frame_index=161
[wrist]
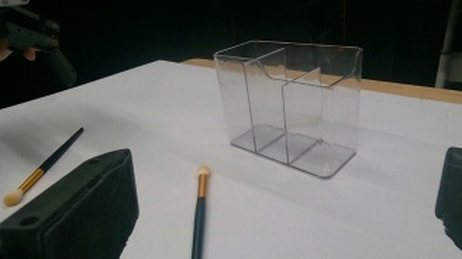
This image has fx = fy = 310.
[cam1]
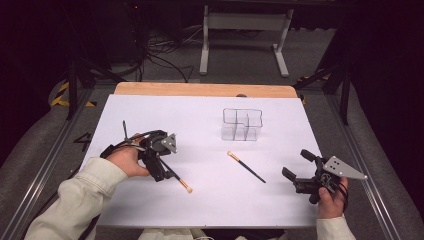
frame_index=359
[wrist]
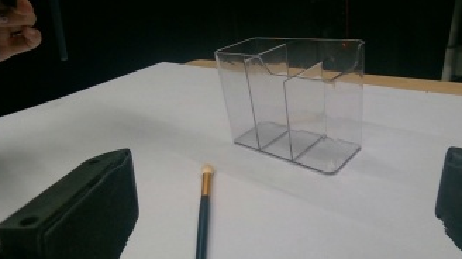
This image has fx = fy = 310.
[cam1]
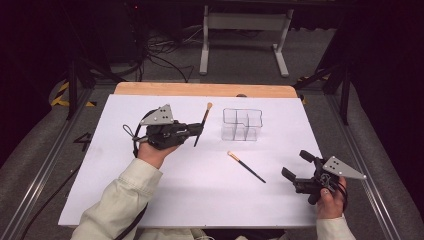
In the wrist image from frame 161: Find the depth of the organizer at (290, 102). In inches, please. 10.0in
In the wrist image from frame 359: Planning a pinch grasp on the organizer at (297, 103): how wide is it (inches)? 5.3in
